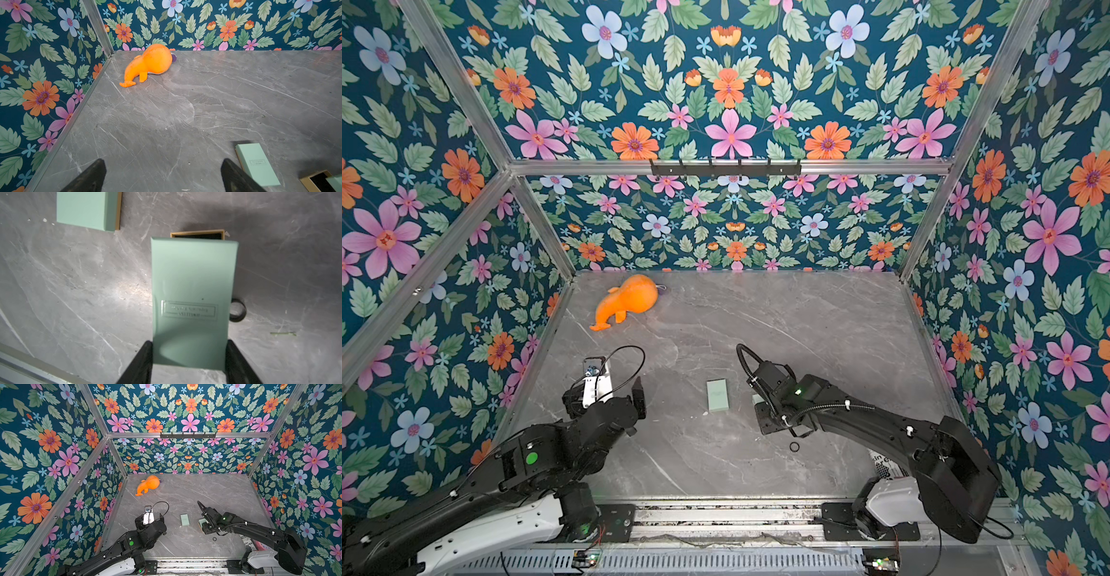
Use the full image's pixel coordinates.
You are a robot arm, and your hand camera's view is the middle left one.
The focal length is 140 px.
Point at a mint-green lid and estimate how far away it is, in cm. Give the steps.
Position in the image: (192, 288)
Edge pixels: (181, 366), (194, 238)
Size in pixels = √((194 - 181)² + (366 - 238)²) = 129 px
Actual size ≈ 7.5 cm
Distance = focal length · actual size / size in pixels = 140 · 7.5 / 129 = 8.1 cm
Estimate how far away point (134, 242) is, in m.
0.158
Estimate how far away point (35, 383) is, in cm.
20.1
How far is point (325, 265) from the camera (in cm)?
13.7
